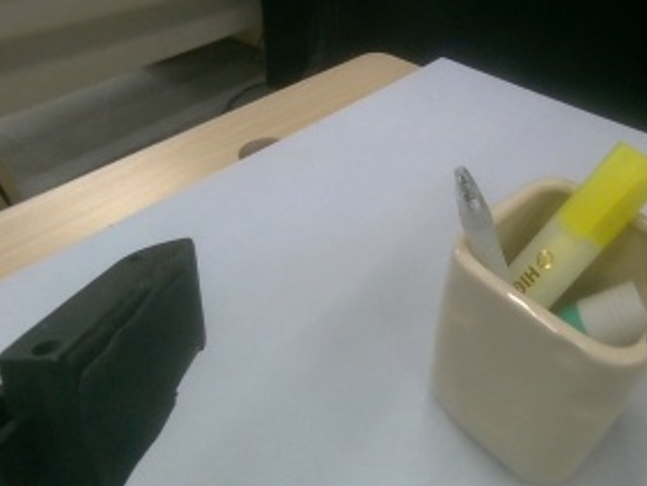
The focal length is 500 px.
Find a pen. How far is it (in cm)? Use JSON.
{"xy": [471, 207], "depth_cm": 17.9}
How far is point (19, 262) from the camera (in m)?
0.348
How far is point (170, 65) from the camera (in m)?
1.949
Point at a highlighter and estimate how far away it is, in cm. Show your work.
Position in the image: (599, 209)
Edge pixels: (563, 204), (607, 244)
Size in pixels = sqrt((607 - 563)**2 + (244 - 204)**2) = 59 px
Real size ~ 2.4 cm
Distance from the camera = focal length * real size / size in pixels = 500 * 2.4 / 59 = 20.3 cm
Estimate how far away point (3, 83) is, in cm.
120.1
